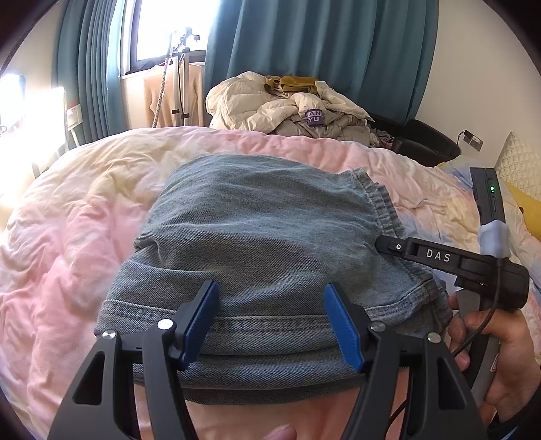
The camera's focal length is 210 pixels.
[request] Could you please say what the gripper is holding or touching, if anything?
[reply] Dark blue-grey fabric
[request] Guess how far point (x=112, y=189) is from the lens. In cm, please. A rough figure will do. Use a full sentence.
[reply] Point (x=112, y=189) sits 25 centimetres from the camera.
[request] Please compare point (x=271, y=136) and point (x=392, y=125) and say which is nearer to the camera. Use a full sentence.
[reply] Point (x=271, y=136) and point (x=392, y=125) differ in depth, and the closer of them is point (x=271, y=136).
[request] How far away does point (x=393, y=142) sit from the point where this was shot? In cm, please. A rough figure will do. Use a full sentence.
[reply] The distance from the camera to point (x=393, y=142) is 87 centimetres.
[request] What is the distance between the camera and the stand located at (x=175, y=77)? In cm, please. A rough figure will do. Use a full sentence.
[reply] Seen from the camera, the stand located at (x=175, y=77) lies at a depth of 83 centimetres.
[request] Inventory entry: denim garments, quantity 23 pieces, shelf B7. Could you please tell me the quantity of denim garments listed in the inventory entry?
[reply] The listed quantity of denim garments is 23 pieces.
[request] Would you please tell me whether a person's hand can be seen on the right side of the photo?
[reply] Yes, a person's hand is visible on the right side.
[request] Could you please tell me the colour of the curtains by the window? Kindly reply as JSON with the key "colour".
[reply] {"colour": "blue"}
